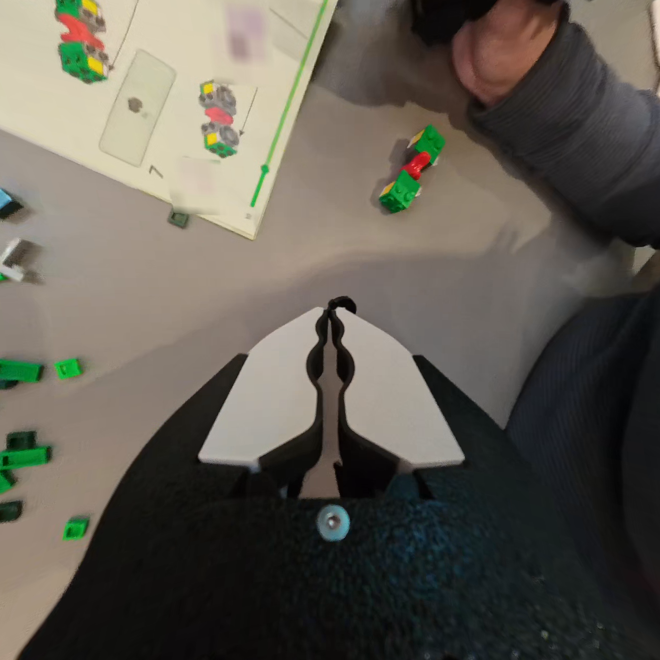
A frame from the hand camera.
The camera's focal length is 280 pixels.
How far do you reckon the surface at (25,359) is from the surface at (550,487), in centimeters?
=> about 33.8 cm
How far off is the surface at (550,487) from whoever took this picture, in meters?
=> about 0.214 m
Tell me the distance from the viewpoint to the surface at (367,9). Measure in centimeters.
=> about 17.7 cm
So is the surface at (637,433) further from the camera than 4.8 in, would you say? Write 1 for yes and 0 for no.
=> 1
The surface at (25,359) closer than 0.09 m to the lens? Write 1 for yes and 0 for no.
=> 0
